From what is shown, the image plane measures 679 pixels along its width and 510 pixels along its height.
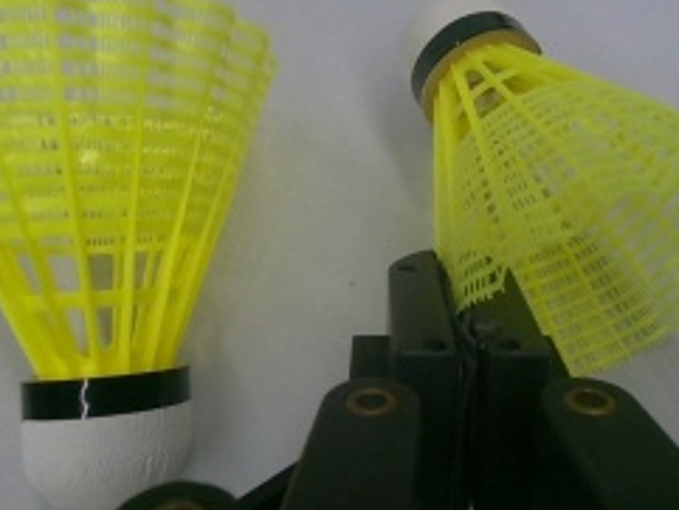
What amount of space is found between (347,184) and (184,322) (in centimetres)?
4.9

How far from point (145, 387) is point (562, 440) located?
66 mm

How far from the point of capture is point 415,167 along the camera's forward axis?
13.6 cm

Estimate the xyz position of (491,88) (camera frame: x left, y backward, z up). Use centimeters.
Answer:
(-2.3, -9.1, 2.5)

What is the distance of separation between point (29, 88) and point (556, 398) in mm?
80

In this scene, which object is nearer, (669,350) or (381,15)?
(669,350)

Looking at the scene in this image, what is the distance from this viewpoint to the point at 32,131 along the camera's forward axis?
9.0 centimetres

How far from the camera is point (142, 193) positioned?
0.096 meters

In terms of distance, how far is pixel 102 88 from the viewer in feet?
0.294

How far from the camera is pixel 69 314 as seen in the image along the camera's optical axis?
99 millimetres

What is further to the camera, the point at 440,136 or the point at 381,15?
the point at 381,15

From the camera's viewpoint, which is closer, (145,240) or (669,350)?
(145,240)

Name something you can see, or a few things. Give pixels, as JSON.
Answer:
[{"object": "shuttlecock", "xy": [601, 207]}]

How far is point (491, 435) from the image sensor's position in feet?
0.236

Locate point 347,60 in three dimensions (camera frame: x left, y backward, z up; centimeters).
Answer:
(-0.2, -14.6, 4.6)

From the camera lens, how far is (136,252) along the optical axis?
9.8cm

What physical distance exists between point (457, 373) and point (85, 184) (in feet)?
0.198

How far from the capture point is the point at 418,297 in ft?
0.284
